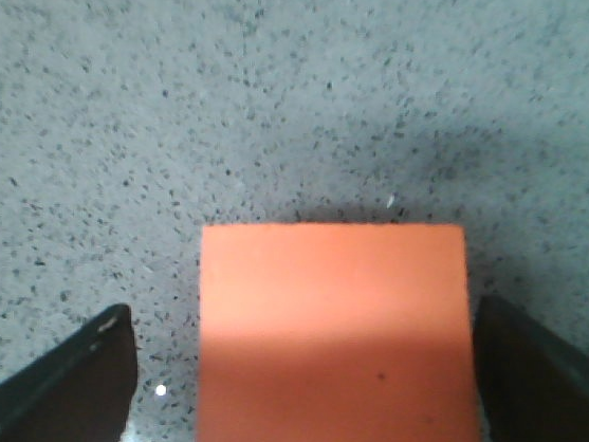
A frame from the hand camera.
further back: the orange cube at (333, 337) or the spot at (370, 208): spot at (370, 208)
range the spot at (577, 344) to the orange cube at (333, 337) (cm): 10.5
the spot at (57, 192) depth from viewpoint (cm): 18.2
estimated depth of the spot at (210, 148) (cm): 18.6
